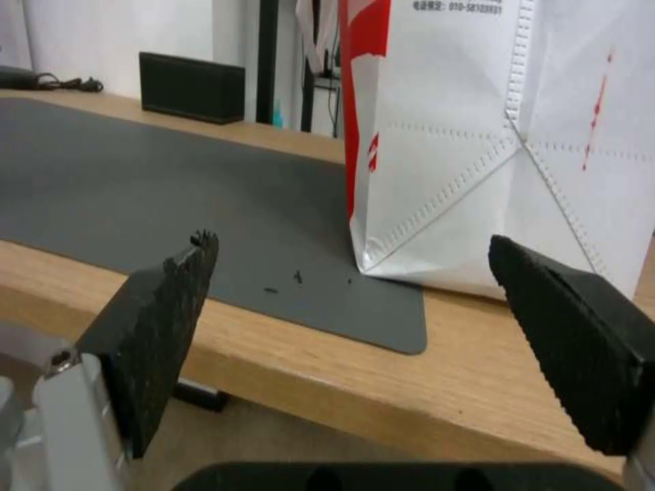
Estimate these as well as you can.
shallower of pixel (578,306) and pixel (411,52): Pixel (578,306)
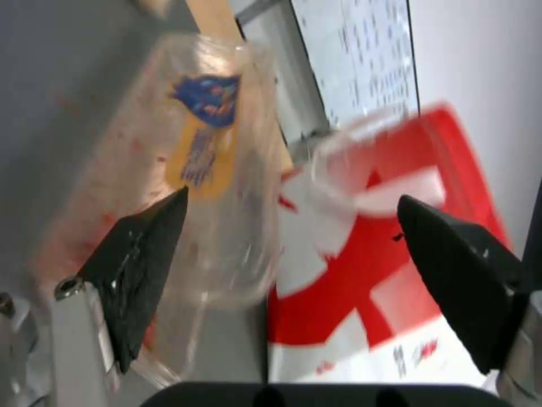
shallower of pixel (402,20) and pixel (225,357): Pixel (225,357)
